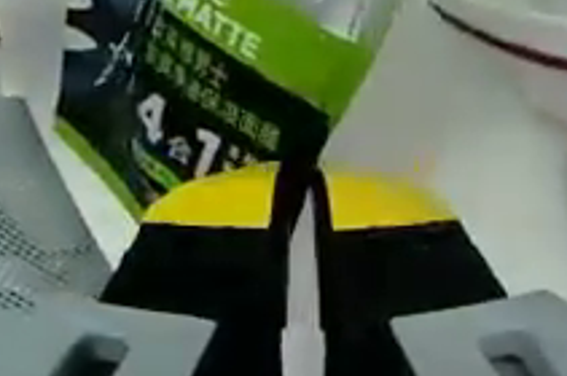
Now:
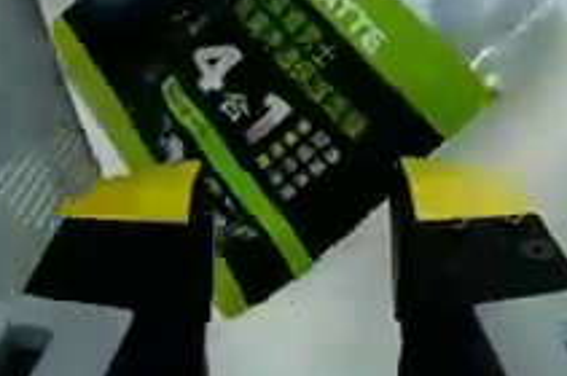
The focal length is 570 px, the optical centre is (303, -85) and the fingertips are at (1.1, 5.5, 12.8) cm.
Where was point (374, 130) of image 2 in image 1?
[286, 135]
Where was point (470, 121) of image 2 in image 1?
[356, 91]
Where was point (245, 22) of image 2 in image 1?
[157, 68]
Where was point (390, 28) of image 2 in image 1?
[260, 25]
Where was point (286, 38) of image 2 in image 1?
[187, 71]
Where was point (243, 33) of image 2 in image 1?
[159, 79]
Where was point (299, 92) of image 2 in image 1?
[217, 120]
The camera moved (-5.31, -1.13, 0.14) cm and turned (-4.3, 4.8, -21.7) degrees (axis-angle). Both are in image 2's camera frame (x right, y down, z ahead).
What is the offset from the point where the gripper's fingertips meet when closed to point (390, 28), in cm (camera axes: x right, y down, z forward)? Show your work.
Match in image 1: (260, 25)
Lens distortion: small
Without the rotation = (260, 25) rotated by (4.3, -4.8, 21.7) degrees = (183, -49)
Parallax in x = 183 - 390 = -207 px
Pixels from centre = 183 - 303 = -120 px
Depth = (focal length * move right - pixels from centre * move ahead) / parallax = (570 * (-5.31) - (-120) * 0.14) / (-207) = (-3026.7 - (-16.8)) / (-207) = -3009.9 / (-207) = 14.5 cm
Right of the camera = (x - centre x) * depth / focal length = (390 - 303) * 14.5 / 570 = 2.2 cm
Down from the camera = (y - centre y) * depth / focal length = (28 - (-85)) * 14.5 / 570 = 2.9 cm
Offset = (right, down, depth) - fingertips = (2.2, 2.9, 14.5) - (1.1, 5.5, 12.8) = (1.1, -2.6, 1.7) cm
Between the fingers? no
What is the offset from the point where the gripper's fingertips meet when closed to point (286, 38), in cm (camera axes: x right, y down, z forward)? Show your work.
Match in image 1: (187, 71)
Lens distortion: small
Without the rotation = (187, 71) rotated by (4.3, -4.8, 21.7) degrees = (97, -33)
Parallax in x = 97 - 286 = -189 px
Pixels from centre = 97 - 303 = -206 px
Depth = (focal length * move right - pixels from centre * move ahead) / parallax = (570 * (-5.31) - (-206) * 0.14) / (-189) = (-3026.7 - (-28.84)) / (-189) = -2997.86 / (-189) = 15.9 cm
Right of the camera = (x - centre x) * depth / focal length = (286 - 303) * 15.9 / 570 = -0.5 cm
Down from the camera = (y - centre y) * depth / focal length = (38 - (-85)) * 15.9 / 570 = 3.4 cm
Offset = (right, down, depth) - fingertips = (-0.5, 3.4, 15.9) - (1.1, 5.5, 12.8) = (-1.6, -2.1, 3.1) cm
Between the fingers? no
